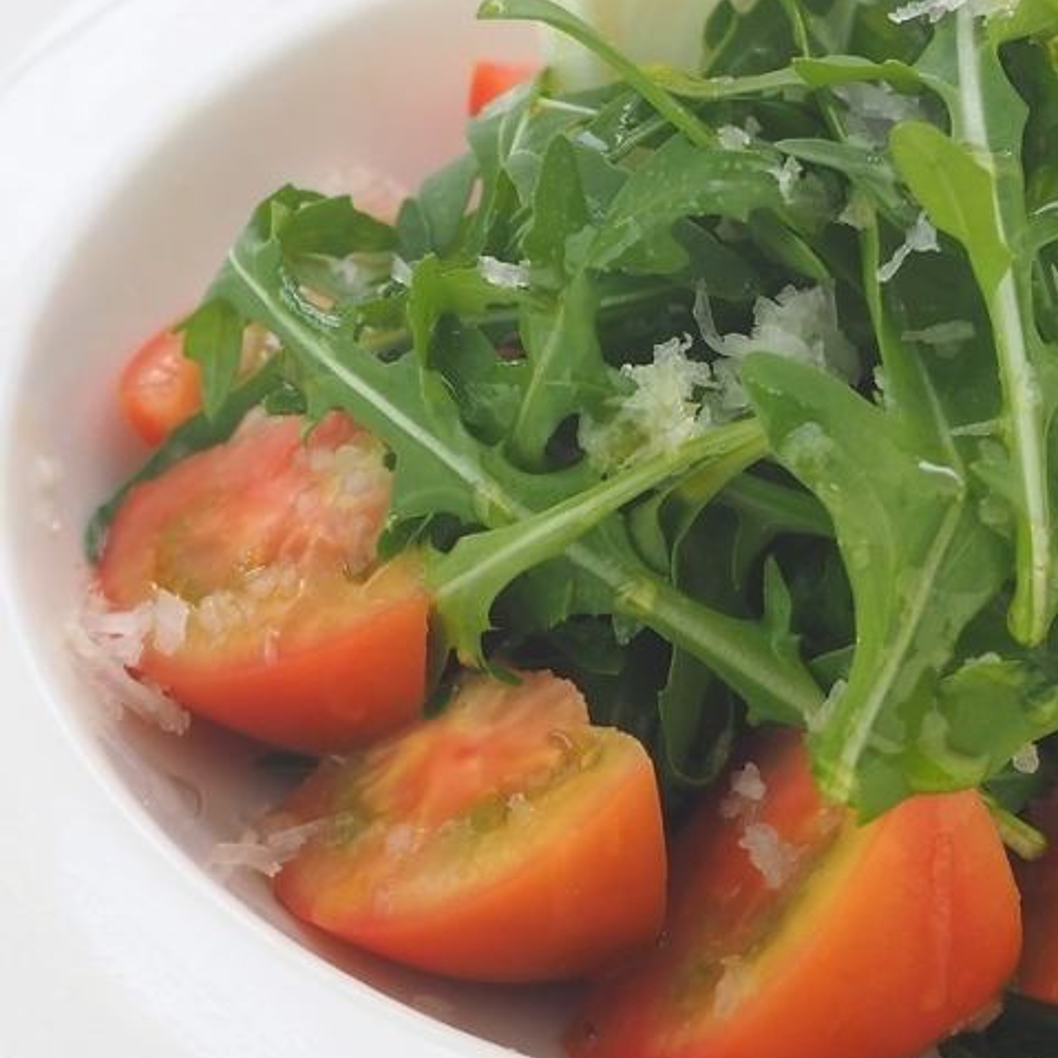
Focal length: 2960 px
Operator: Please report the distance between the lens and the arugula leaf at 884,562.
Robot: 28.5 centimeters
